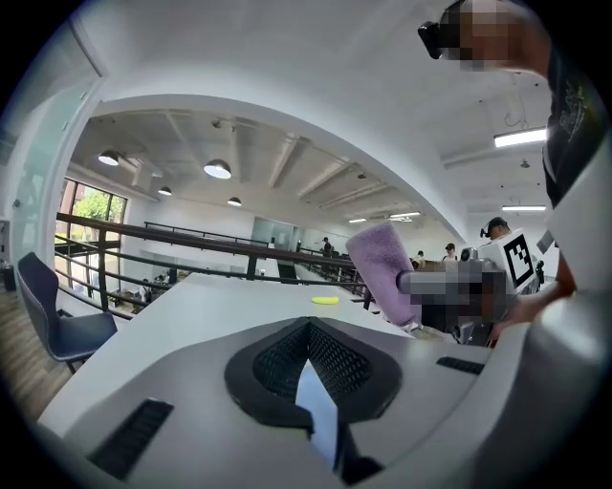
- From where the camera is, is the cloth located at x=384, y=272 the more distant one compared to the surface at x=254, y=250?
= No.
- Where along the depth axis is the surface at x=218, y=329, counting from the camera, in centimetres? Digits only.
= 37.2
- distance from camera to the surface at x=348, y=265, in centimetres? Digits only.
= 138.1
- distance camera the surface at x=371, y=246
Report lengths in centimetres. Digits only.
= 16.5
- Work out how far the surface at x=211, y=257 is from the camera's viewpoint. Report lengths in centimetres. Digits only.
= 544.1
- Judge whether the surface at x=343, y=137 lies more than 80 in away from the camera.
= No.
